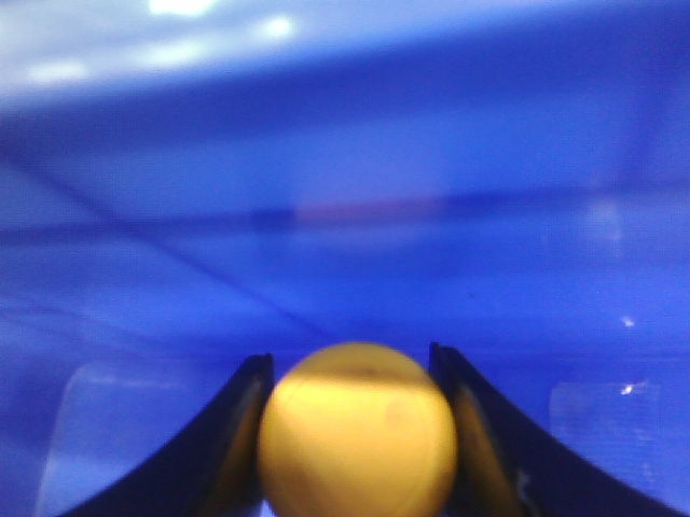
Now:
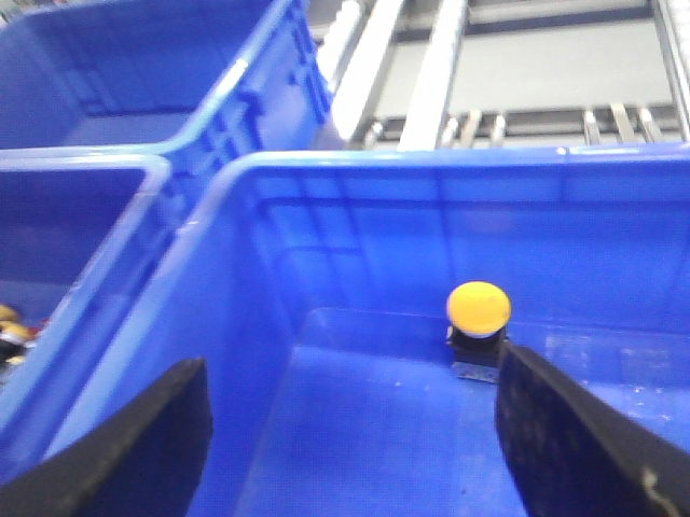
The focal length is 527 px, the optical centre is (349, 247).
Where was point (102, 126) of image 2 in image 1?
out of view
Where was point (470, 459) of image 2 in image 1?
out of view
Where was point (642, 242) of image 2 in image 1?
out of view
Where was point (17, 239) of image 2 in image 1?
out of view
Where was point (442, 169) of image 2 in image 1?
out of view
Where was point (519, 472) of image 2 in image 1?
on the gripper
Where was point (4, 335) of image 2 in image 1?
out of view
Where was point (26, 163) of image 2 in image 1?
out of view
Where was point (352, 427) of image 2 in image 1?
out of view
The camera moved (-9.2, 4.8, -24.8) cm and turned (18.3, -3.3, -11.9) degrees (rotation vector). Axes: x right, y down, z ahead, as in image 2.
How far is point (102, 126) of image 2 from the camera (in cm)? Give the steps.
Match in image 1: out of view, so can't triangulate
Depth by eye ≈ 73.8 cm
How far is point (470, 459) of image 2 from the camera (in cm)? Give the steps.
Match in image 1: out of view, so can't triangulate
Depth by eye ≈ 32.5 cm
